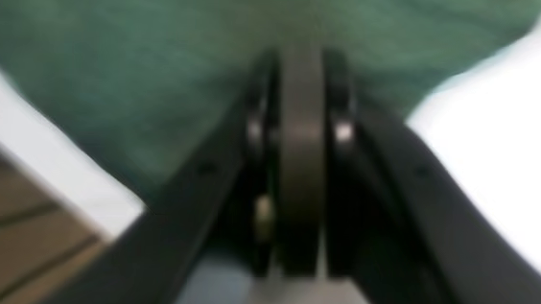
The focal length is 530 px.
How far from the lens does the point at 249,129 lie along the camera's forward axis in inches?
3.74

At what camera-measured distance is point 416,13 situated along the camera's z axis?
0.631ft

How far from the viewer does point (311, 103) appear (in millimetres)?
97

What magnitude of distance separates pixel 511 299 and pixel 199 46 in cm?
16.9

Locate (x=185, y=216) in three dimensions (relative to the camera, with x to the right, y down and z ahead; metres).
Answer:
(-0.012, 0.009, 0.077)

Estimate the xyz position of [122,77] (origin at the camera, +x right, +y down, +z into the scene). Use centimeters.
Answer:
(-5.9, -3.0, 21.4)

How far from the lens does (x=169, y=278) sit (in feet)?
0.214

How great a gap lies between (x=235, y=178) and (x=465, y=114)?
13.8 centimetres

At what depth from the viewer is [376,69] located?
0.629 ft

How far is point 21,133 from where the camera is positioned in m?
0.259

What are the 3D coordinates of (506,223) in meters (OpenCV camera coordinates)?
(0.090, 0.027, 0.194)

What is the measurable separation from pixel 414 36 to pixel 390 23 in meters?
0.010

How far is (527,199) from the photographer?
7.54 inches

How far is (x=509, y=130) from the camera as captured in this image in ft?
0.634

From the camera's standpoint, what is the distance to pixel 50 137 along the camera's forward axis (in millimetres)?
254

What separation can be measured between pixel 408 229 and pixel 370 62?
0.128m

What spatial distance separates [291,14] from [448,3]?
60 millimetres

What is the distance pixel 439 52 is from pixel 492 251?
14.0 cm
